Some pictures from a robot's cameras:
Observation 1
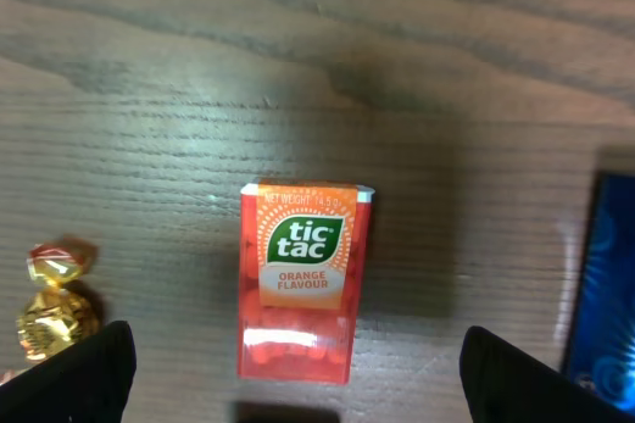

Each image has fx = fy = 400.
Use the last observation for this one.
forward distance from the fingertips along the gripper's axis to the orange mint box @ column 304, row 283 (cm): 2.7
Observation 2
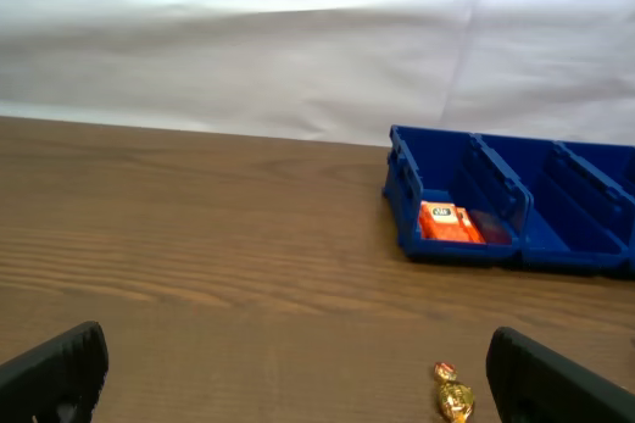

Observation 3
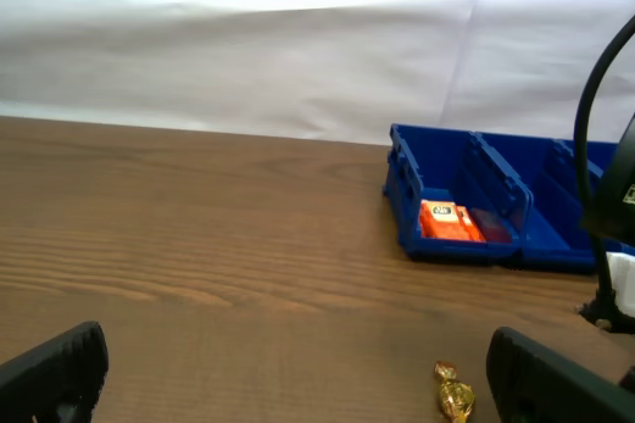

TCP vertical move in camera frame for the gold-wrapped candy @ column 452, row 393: down
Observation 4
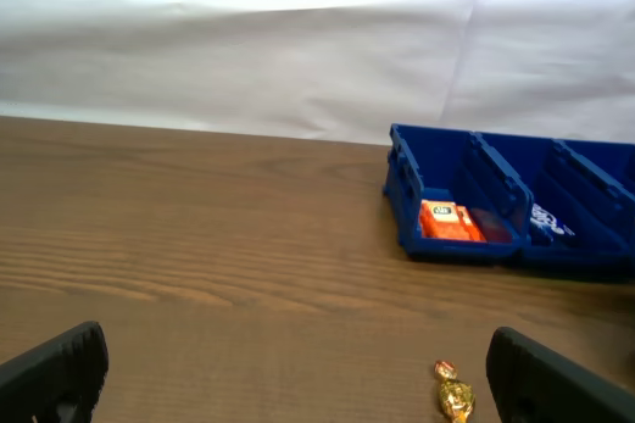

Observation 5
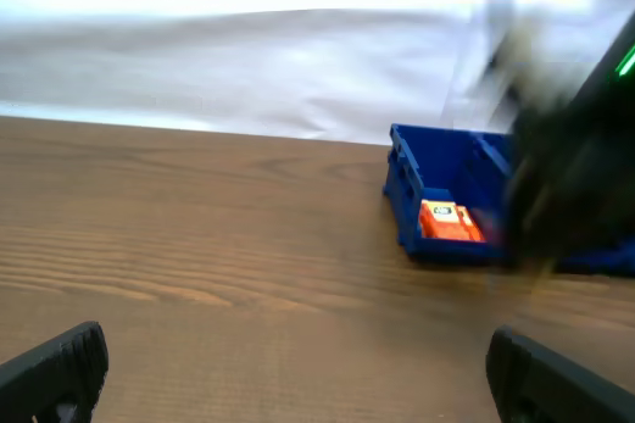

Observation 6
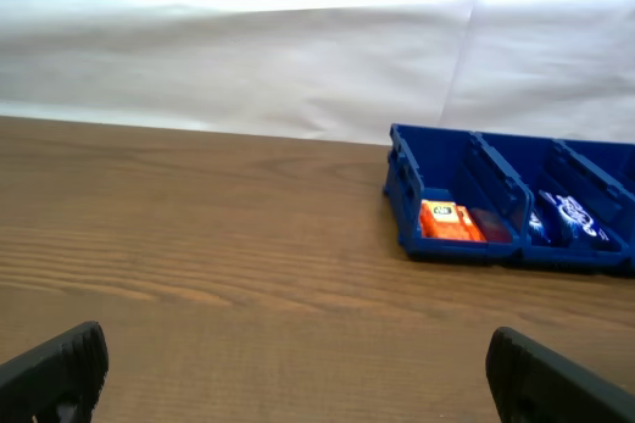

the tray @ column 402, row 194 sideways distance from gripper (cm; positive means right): 9.7
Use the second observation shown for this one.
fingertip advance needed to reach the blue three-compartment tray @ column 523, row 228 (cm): 24.7
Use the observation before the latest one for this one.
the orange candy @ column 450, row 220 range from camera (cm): 39.3
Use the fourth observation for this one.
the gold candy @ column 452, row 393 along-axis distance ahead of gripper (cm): 10.7
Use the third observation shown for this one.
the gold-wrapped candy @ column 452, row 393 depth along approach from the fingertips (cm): 10.7
